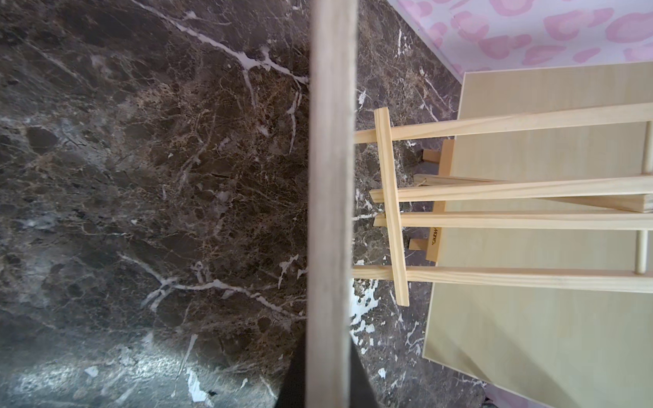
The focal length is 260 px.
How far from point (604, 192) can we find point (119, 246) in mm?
409

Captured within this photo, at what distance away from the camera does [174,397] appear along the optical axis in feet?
0.83

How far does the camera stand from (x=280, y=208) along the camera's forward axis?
306 millimetres

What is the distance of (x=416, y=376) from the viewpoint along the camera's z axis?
20.44 inches

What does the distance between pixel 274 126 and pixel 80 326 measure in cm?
23.7

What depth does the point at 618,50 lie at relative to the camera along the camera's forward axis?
443 mm

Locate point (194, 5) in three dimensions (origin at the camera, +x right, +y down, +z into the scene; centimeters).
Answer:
(-12.3, -17.2, 23.6)

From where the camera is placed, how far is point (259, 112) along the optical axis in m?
0.28

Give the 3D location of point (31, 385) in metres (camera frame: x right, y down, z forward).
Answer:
(-0.217, 0.125, 0.192)

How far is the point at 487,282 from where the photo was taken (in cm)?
28.5

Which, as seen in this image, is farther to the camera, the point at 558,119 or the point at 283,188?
the point at 283,188

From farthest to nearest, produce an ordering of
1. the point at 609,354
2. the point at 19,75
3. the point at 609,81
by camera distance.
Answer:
1. the point at 609,81
2. the point at 609,354
3. the point at 19,75

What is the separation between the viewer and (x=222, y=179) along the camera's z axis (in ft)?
0.86

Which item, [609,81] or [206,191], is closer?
[206,191]

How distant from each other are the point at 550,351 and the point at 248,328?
1.304 ft

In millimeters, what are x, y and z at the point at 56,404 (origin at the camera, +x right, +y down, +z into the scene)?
(-208, 145, 202)

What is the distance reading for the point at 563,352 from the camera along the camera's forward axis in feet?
1.15

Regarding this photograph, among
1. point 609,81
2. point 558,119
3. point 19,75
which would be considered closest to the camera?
point 19,75

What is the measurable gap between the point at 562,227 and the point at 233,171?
0.32 metres

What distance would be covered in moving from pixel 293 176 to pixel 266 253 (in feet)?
0.29

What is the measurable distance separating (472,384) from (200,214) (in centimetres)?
78.8

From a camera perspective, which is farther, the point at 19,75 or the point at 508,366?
the point at 508,366

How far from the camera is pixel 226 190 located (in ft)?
0.87
